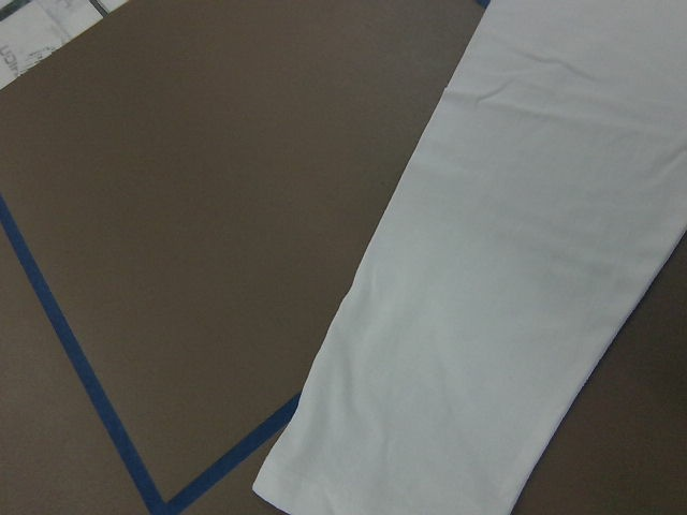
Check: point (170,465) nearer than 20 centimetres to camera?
no
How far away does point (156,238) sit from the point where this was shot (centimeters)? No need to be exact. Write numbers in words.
thirty-six centimetres
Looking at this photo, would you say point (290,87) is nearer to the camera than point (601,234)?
no
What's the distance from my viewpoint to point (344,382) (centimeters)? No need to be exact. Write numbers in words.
thirty centimetres
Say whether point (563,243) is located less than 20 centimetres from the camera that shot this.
no
